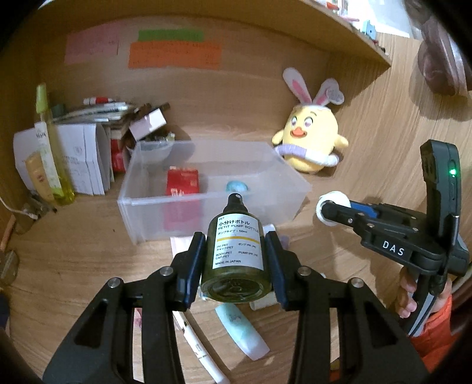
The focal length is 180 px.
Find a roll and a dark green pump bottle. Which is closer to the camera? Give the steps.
Roll: at (333, 196), depth ≈ 18.7 cm
Dark green pump bottle: at (236, 250), depth ≈ 9.3 cm
Comparison: 9.3 < 18.7
Answer: dark green pump bottle
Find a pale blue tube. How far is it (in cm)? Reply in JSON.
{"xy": [242, 331], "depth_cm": 13.6}
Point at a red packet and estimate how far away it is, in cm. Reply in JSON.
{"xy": [182, 181], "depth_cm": 29.5}
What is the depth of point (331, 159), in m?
0.37
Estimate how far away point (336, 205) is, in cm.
17.3
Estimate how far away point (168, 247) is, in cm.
21.9
